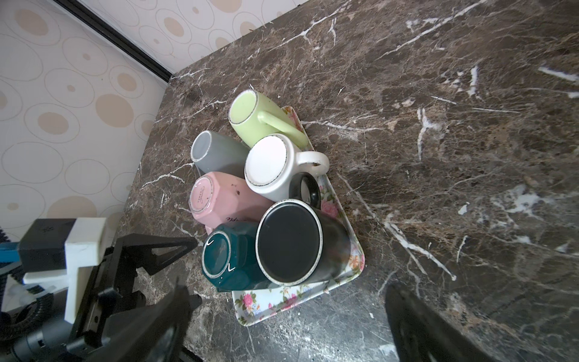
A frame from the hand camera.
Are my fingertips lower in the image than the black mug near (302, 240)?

yep

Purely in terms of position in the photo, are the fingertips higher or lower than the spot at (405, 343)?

higher

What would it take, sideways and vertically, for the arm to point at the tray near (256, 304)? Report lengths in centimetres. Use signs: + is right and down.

-4.8, 21.0

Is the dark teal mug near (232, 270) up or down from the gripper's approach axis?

down

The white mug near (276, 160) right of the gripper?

nope

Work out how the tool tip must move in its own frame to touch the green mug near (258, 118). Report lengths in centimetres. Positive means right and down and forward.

-4.1, -3.1, 23.1

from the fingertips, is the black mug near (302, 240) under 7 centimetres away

nope

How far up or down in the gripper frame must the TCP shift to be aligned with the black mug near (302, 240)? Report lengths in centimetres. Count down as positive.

5.0

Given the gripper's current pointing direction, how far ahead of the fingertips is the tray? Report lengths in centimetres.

13.3

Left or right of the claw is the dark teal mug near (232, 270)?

left

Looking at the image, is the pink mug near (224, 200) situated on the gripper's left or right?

left

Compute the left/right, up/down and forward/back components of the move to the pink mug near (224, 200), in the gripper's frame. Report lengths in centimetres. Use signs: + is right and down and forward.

-8.7, 6.1, 17.4

